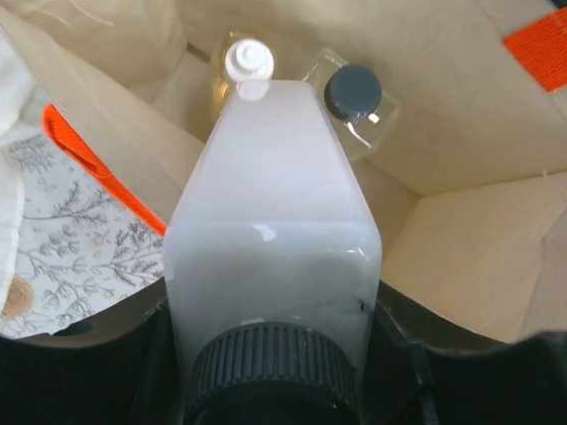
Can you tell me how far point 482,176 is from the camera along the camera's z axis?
1.057 ft

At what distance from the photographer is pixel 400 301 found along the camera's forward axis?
9.5 cm

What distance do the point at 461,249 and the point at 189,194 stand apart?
0.27 m

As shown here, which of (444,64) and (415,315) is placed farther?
(444,64)

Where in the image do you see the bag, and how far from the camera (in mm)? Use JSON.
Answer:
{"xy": [479, 253], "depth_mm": 281}

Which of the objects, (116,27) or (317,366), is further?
(116,27)

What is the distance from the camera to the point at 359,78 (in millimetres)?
248

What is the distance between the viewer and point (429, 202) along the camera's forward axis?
40.7cm

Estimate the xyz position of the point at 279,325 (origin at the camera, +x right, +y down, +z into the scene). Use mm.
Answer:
(-1, 23, 81)

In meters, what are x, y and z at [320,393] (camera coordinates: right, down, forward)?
(0.007, 0.033, 0.072)

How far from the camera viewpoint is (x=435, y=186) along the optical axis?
1.284 ft

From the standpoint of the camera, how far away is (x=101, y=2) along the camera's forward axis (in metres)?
0.20

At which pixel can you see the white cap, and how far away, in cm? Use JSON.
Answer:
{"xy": [241, 62], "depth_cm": 23.2}

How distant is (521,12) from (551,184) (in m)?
0.11

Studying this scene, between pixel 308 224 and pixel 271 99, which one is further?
pixel 271 99

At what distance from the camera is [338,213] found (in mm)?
84

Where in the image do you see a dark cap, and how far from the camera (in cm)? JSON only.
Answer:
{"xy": [353, 97], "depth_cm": 24.6}

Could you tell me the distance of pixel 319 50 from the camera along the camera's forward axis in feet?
1.04

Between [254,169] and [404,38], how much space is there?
0.21m

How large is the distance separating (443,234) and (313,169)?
27.6 centimetres
